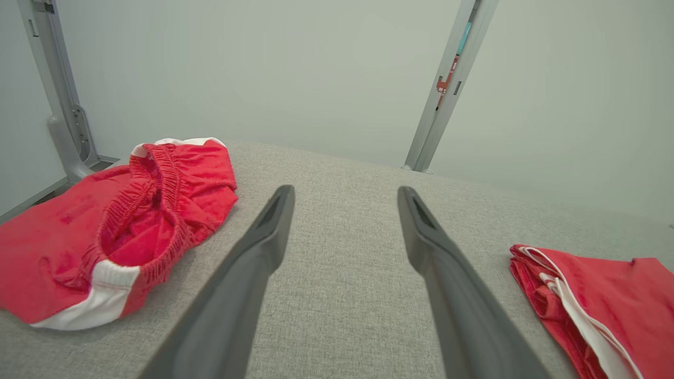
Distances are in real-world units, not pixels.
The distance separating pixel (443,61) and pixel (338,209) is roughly 52.8 centimetres.
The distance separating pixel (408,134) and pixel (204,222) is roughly 61.6 centimetres.
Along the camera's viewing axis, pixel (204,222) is 23.6 centimetres out.
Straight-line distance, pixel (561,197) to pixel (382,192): 79.4 centimetres.
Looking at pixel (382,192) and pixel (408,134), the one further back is pixel (408,134).
